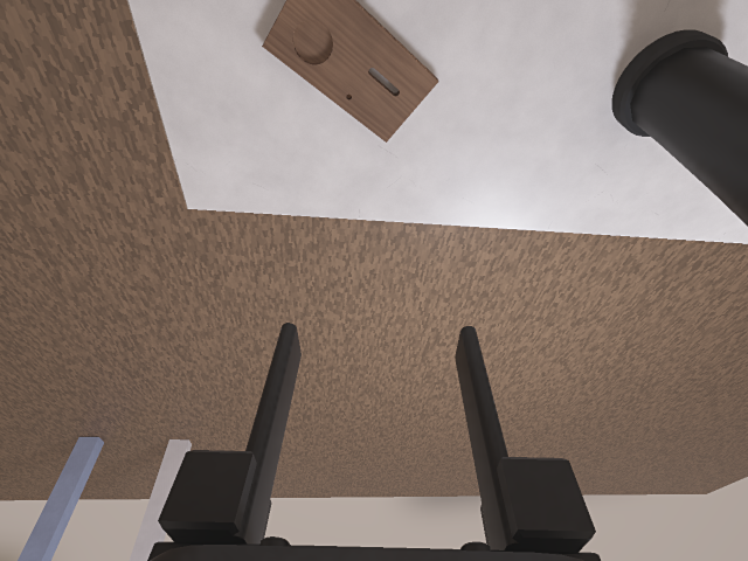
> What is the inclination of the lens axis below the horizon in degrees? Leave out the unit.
44
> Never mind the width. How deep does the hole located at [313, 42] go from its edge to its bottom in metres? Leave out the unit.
0.005
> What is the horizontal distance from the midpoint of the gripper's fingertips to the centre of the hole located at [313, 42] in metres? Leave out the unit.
0.045
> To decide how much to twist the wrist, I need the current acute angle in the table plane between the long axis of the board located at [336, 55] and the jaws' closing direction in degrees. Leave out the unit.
39
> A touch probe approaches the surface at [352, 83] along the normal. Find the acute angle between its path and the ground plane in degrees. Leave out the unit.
90
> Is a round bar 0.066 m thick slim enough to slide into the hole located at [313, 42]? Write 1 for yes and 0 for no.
0
